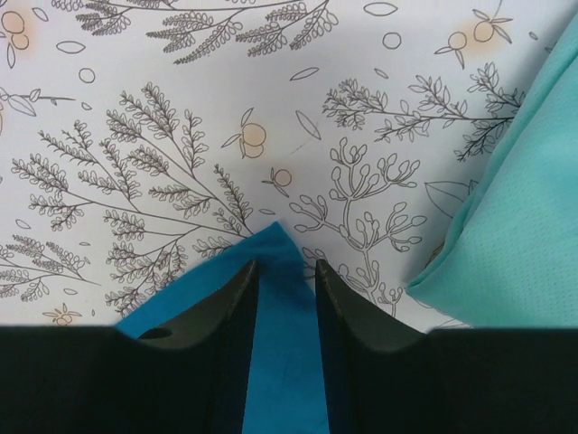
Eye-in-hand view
> Need to know if the spot at (561, 199) is further from the camera than the spot at (21, 54).
No
> Assess if the spot at (246, 212) is at a larger distance from the camera than the spot at (540, 189).
Yes
> How much distance separates the camera from the spot at (469, 47) (cm)? No need to be exact.
12
> Quick one: depth of the spot at (296, 238) (cm)? No need to be exact.
15
> Give me the depth of the spot at (333, 101). Report lengths in cm. No need to be exact.
13
